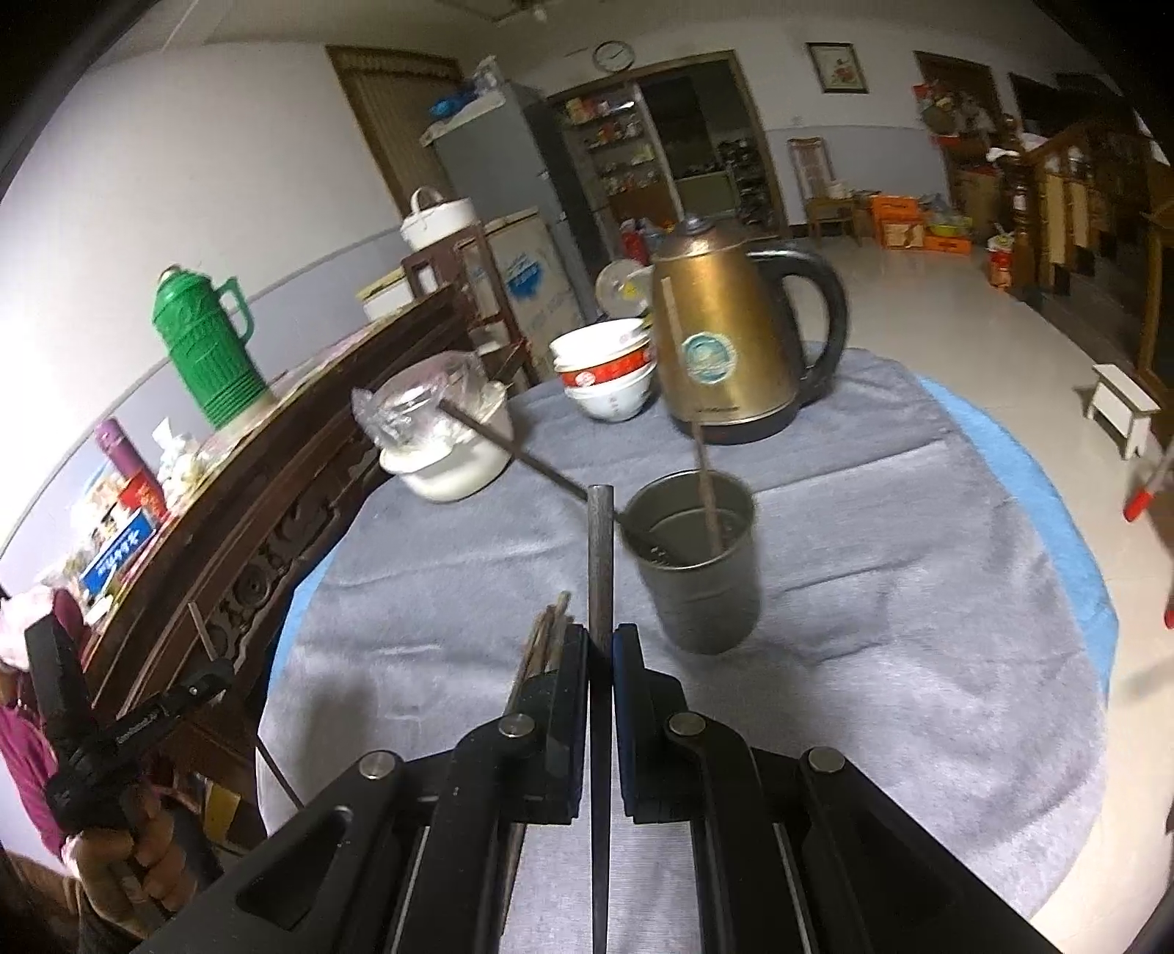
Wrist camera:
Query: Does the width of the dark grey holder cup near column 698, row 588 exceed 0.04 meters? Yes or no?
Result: Yes
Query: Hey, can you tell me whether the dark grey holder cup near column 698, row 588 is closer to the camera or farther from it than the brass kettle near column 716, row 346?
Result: Closer
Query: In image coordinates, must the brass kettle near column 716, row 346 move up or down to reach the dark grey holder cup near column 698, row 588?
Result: Down
